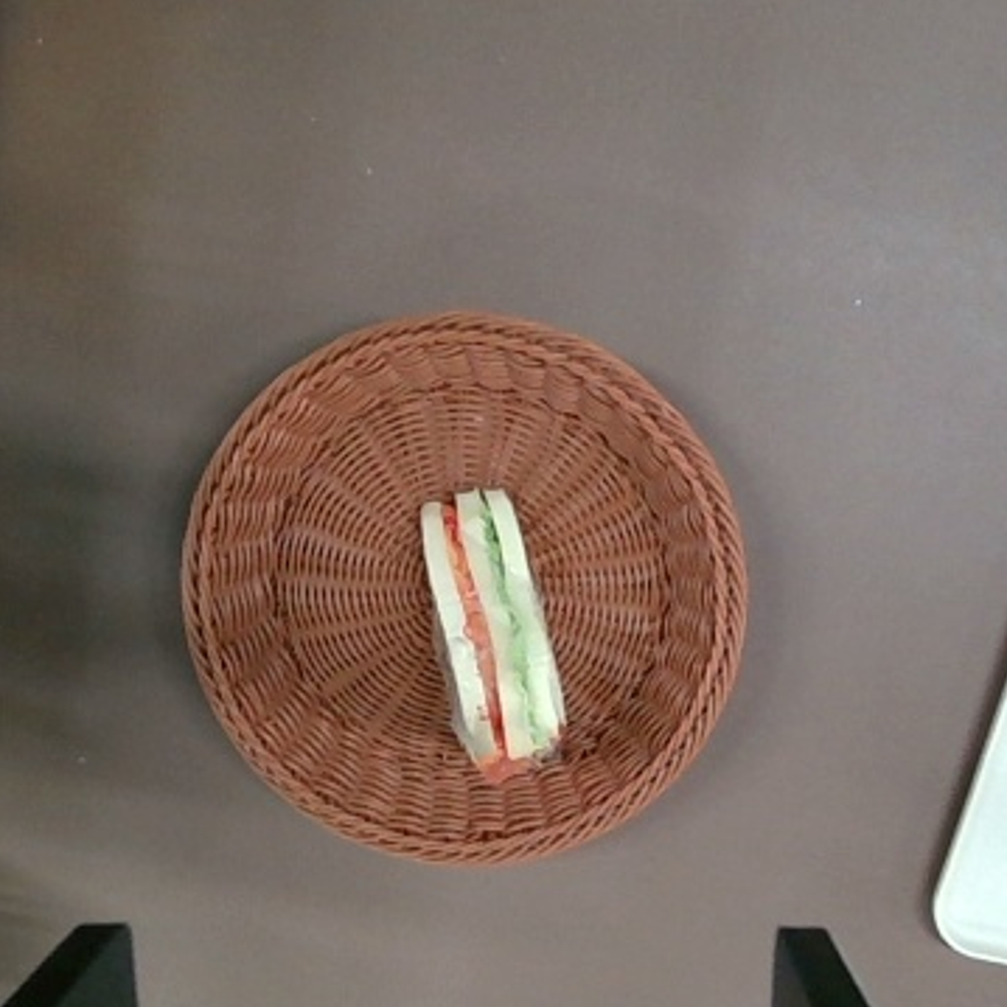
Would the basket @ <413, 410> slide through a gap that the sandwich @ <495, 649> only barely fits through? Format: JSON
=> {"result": "no"}
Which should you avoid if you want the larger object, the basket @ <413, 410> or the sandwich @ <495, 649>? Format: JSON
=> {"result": "the sandwich"}
